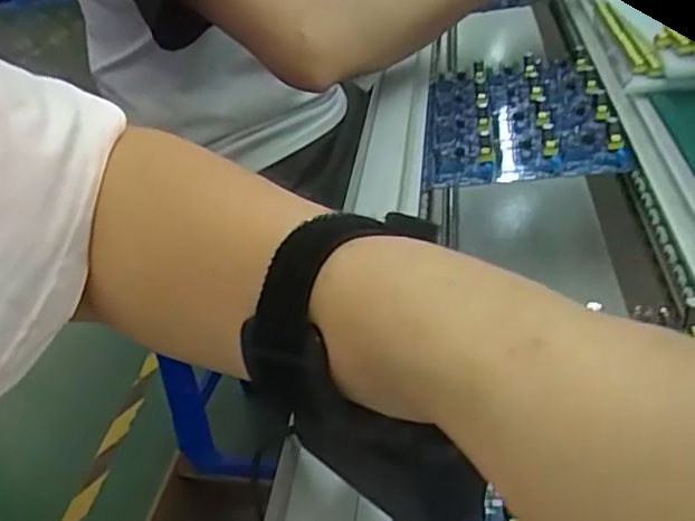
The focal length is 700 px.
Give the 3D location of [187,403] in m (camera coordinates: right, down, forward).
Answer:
(-0.243, 0.216, 1.068)

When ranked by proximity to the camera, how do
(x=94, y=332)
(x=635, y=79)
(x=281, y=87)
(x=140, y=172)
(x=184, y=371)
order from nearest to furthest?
(x=140, y=172) → (x=635, y=79) → (x=281, y=87) → (x=184, y=371) → (x=94, y=332)

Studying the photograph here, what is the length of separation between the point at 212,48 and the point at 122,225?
0.518 m

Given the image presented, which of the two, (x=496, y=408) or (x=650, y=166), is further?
(x=650, y=166)

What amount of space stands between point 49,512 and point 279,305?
141.1cm

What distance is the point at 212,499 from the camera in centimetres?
98.9

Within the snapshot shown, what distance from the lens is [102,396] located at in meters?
1.388

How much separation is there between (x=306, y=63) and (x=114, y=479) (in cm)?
107.3

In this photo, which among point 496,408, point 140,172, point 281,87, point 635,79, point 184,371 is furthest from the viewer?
point 184,371

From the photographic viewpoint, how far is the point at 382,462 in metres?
0.215

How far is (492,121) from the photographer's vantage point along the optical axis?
521 millimetres

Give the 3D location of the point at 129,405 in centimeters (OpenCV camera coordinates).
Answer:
(-44.9, 29.8, 144.8)

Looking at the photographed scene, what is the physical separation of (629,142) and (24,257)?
370 mm

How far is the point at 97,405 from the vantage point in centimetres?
139.3

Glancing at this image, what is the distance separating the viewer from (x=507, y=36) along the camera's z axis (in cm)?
135.9

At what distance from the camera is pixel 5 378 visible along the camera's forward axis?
0.255 meters

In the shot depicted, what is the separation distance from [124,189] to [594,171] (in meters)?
0.315

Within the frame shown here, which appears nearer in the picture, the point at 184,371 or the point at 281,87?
the point at 281,87

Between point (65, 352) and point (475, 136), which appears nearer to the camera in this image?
point (475, 136)

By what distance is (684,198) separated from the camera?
39.0 centimetres

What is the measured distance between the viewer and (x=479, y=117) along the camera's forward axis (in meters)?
0.540

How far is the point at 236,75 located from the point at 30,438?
0.975 meters

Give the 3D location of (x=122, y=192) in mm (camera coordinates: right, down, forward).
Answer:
(-86, -26, 268)
